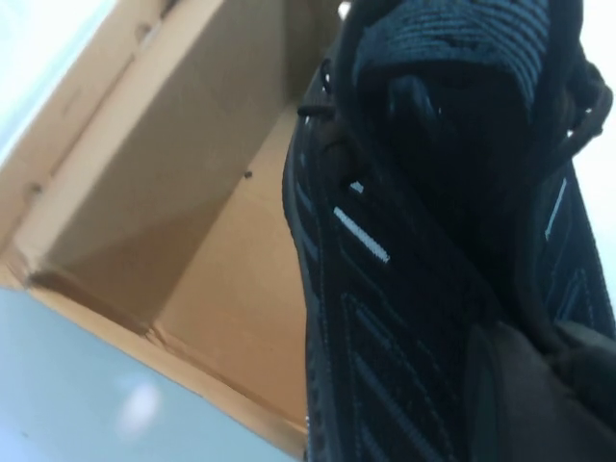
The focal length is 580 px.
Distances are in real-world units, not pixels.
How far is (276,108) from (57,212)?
20.2 cm

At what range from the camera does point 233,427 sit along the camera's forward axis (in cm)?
41.9

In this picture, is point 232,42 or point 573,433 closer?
point 573,433

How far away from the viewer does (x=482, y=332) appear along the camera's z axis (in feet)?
0.345

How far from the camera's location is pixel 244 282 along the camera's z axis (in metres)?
0.458

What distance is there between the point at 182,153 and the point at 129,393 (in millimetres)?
190

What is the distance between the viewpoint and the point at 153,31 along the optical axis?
1.912 feet

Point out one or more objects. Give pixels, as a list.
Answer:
- shoe [414,289]

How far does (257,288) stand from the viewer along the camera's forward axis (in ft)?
1.485

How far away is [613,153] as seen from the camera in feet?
1.359

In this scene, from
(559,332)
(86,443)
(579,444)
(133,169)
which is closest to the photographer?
(579,444)

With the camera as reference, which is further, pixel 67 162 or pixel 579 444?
pixel 67 162

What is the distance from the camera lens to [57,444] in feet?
1.505

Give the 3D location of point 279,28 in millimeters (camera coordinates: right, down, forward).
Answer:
(-20, -173, 471)

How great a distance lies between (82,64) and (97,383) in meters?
0.294

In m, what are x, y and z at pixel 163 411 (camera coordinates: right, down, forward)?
(-0.106, 0.126, 0.441)

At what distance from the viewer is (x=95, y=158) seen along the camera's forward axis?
0.408 metres
